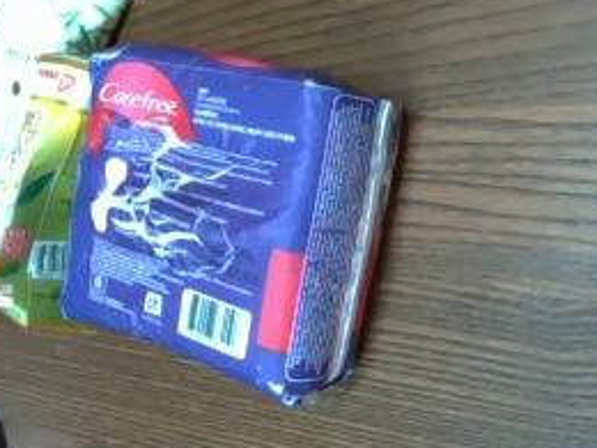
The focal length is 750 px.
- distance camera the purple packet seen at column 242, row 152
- 11.1 in
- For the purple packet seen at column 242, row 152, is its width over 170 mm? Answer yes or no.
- no
